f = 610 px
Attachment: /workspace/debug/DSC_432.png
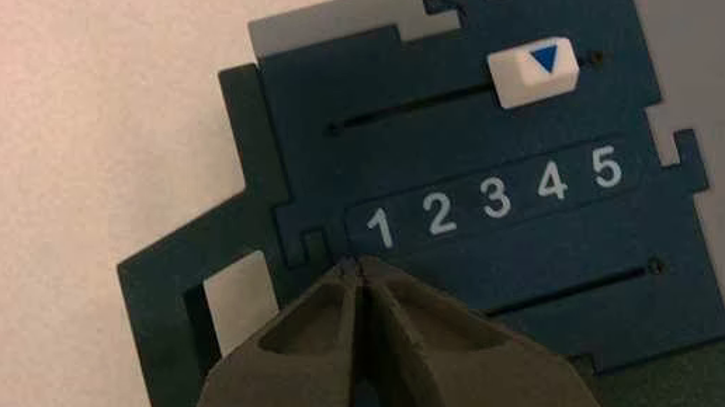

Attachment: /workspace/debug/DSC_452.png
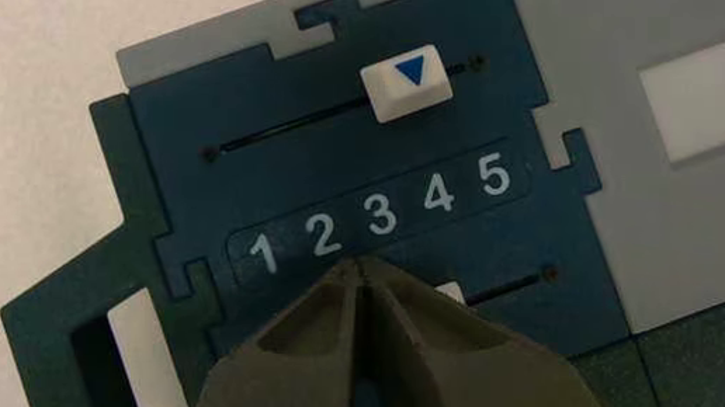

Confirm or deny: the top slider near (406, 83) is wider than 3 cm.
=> no
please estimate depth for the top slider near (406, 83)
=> 13.6 cm
